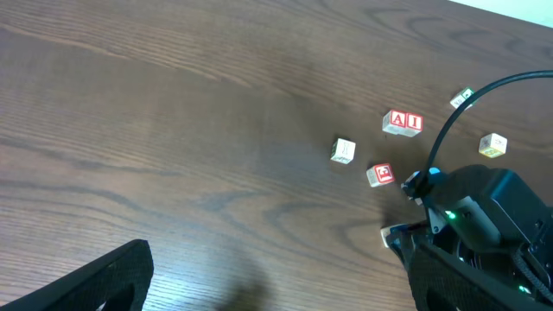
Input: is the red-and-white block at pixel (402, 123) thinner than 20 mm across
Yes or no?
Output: No.
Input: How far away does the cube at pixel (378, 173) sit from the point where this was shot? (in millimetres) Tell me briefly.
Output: 452 mm or so.
